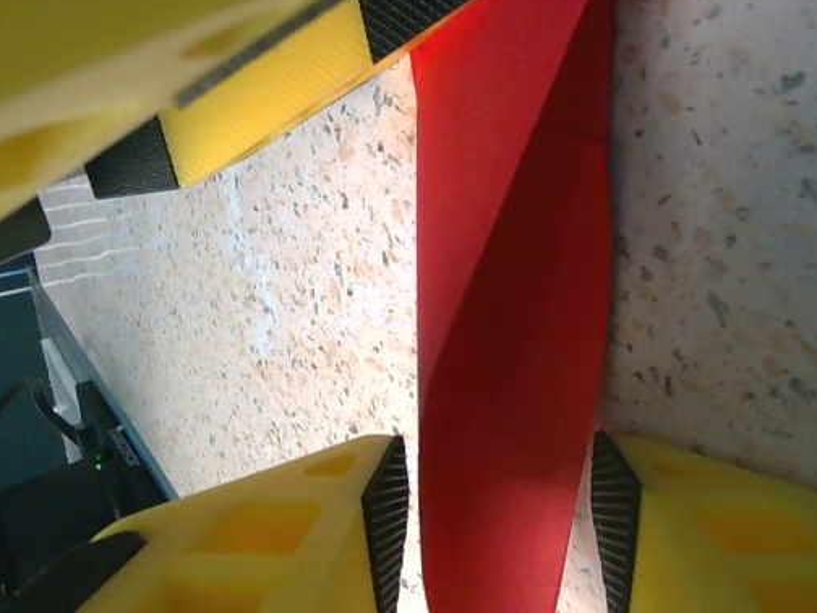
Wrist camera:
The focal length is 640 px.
Please check if the fingers are aligned to the folded red paper at (506, 240) within 1.4 cm.

no

